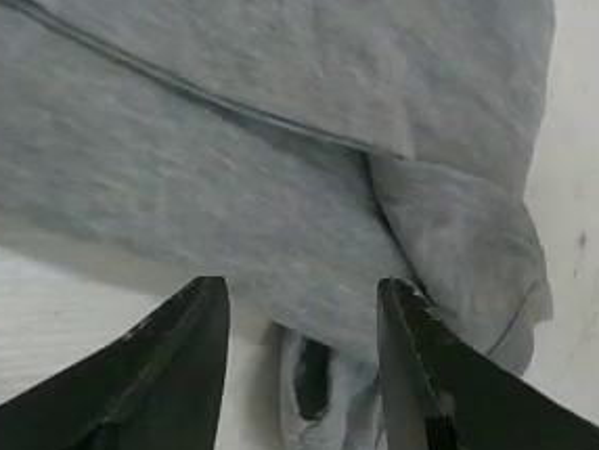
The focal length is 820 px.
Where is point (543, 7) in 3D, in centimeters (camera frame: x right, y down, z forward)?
(10.0, -8.9, 32.9)

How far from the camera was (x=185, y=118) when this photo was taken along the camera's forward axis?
0.732 ft

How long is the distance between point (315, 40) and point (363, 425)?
0.416 feet

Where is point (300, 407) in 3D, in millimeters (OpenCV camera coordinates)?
(1, 55, 249)

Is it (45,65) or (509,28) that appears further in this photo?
(509,28)

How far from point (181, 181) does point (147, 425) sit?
12.9 centimetres

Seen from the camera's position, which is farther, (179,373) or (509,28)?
(509,28)

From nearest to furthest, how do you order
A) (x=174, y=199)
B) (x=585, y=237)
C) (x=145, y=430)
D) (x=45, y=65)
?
(x=145, y=430) → (x=45, y=65) → (x=174, y=199) → (x=585, y=237)

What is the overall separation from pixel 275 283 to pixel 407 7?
11.1 cm

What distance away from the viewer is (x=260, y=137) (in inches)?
9.49

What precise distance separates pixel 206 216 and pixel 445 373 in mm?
134

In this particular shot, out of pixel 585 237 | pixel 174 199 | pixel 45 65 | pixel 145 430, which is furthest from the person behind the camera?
pixel 585 237

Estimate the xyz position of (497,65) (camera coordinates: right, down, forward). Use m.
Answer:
(0.076, -0.061, 0.308)

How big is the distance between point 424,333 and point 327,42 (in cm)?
16.1

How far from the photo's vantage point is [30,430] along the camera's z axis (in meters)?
0.082

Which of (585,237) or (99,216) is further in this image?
(585,237)

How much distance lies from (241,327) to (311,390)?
0.030 m

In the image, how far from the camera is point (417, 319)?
0.387ft

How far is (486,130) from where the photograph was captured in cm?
30.2

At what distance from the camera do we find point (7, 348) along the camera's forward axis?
0.201m

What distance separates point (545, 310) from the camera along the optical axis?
334 millimetres

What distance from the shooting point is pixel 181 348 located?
4.52 inches

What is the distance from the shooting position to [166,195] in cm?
21.5
